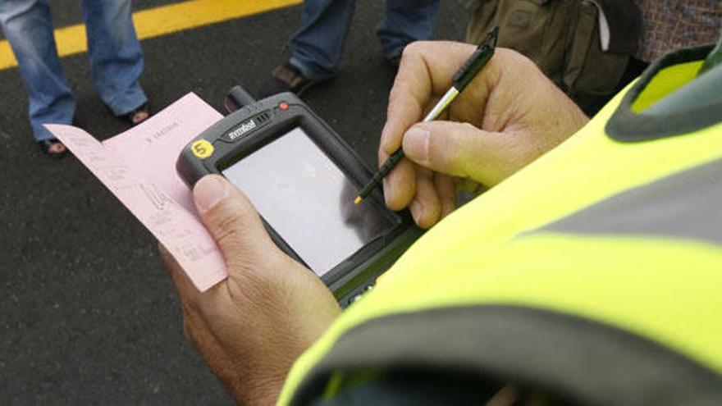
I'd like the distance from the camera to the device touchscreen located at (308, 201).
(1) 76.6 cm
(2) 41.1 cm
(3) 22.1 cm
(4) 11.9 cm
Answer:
1
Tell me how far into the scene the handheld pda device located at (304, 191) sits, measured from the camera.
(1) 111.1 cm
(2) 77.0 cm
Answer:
2
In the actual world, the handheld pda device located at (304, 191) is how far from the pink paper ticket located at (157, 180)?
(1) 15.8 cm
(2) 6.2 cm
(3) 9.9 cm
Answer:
3
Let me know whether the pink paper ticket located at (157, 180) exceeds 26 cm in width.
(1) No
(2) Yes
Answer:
1
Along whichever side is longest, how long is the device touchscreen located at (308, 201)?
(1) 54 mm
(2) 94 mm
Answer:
2
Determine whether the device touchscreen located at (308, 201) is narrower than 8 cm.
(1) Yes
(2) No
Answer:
1
